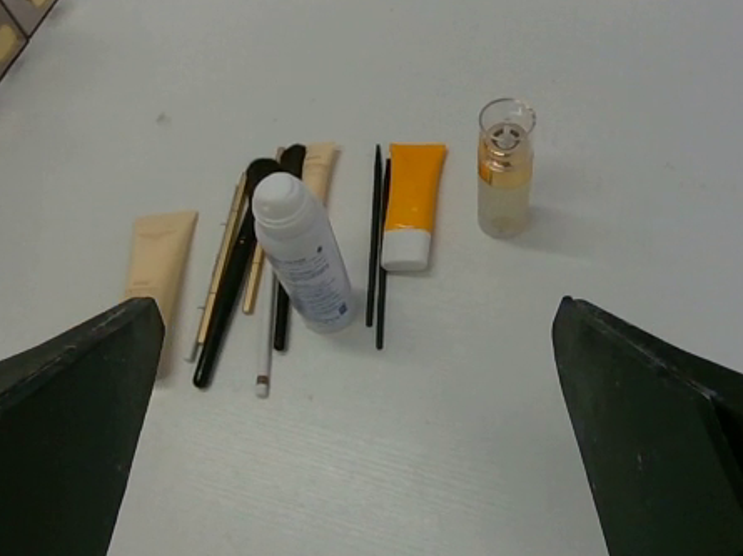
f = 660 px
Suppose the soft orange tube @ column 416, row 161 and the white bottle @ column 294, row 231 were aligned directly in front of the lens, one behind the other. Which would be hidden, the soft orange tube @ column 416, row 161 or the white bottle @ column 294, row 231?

The soft orange tube.

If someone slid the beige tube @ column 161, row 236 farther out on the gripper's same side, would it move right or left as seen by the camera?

Left.

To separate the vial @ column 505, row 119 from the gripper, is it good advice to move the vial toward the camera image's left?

No.

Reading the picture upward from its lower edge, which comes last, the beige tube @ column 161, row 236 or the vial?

The vial.

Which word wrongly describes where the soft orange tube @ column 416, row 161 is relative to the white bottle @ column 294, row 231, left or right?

Left.

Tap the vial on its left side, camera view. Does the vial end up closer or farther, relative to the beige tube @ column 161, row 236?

Farther.

